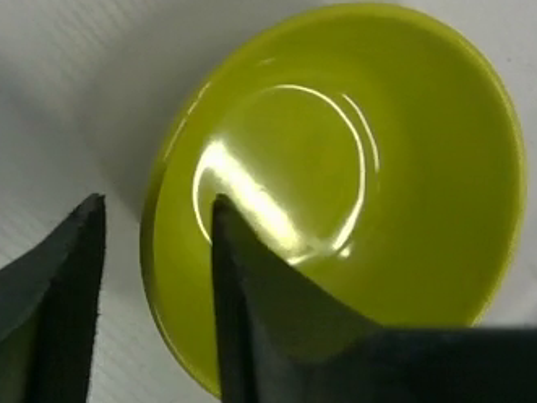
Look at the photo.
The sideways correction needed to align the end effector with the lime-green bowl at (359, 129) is 2.5 inches to the right.
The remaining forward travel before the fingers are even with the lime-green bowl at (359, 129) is 2.3 inches.
